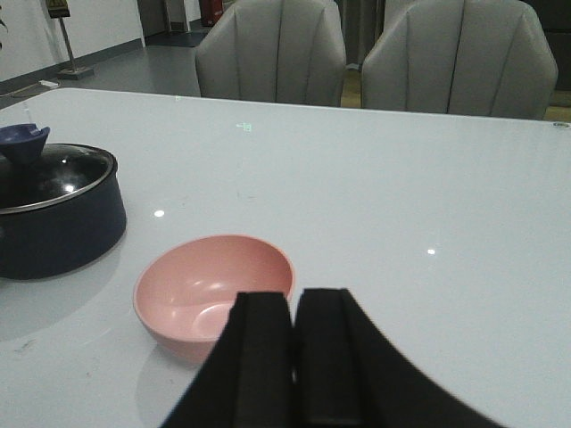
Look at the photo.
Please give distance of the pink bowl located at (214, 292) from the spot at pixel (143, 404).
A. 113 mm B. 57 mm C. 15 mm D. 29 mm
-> A
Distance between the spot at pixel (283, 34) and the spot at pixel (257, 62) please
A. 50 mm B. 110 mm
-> B
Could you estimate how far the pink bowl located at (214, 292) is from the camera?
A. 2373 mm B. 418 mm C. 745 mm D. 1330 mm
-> B
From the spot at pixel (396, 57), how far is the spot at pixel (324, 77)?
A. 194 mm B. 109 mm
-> A
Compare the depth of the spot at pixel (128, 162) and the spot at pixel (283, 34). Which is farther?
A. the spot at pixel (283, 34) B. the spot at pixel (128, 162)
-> A
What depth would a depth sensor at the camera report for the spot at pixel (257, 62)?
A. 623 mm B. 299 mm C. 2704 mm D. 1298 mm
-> D
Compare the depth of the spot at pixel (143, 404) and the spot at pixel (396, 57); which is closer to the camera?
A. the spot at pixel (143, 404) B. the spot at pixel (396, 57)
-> A
